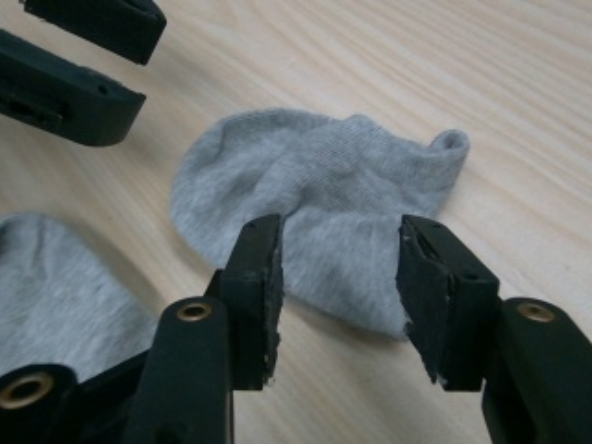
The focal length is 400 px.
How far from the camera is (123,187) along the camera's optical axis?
168 millimetres

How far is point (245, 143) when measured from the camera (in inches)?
6.15

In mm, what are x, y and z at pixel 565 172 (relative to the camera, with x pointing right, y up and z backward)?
(107, 20, -157)

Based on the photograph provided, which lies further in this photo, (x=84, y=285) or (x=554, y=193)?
(x=554, y=193)

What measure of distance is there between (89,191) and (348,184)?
0.351 feet

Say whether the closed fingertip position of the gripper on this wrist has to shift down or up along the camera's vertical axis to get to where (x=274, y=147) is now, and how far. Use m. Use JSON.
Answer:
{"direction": "up", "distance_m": 0.038}

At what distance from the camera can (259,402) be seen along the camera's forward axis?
12.9 cm

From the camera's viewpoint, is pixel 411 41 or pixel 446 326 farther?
pixel 411 41

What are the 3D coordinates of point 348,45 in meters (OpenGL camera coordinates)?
(0.026, 0.086, -0.194)

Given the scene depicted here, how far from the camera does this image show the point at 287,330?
5.44 inches

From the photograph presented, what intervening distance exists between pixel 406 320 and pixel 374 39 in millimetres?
139

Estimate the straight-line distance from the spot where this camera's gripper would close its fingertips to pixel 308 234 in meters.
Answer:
0.03

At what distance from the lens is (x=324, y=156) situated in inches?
5.62

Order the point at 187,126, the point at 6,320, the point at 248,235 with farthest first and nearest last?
the point at 187,126 → the point at 6,320 → the point at 248,235

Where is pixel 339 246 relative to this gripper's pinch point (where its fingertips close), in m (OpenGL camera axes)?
(0.003, 0.000, -0.026)

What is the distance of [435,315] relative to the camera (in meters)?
0.07

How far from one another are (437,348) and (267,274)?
0.03 metres

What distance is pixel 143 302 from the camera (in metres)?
0.15

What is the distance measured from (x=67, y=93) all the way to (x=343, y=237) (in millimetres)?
93

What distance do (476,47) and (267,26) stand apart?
0.10 meters

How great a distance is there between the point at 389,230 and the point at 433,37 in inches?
4.37

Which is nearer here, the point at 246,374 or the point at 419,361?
the point at 246,374

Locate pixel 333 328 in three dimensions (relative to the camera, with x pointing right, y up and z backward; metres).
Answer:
(0.013, -0.036, -0.137)

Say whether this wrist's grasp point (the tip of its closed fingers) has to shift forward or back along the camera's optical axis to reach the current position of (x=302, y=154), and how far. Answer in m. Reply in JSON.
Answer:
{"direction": "forward", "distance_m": 0.031}

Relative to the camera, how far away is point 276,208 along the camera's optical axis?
139 mm

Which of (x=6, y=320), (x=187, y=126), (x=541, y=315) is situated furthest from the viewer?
(x=187, y=126)

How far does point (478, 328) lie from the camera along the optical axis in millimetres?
68
